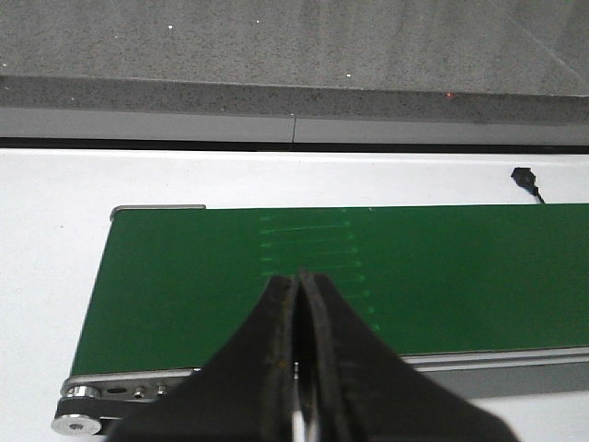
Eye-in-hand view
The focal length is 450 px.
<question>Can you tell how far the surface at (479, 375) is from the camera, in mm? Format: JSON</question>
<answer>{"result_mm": 333}</answer>
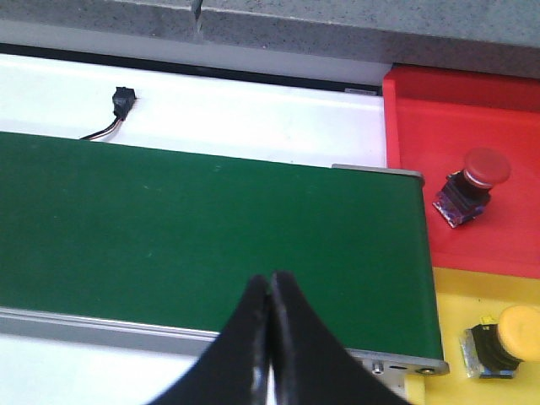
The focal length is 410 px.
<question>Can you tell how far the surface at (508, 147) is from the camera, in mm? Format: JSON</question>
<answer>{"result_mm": 457}</answer>
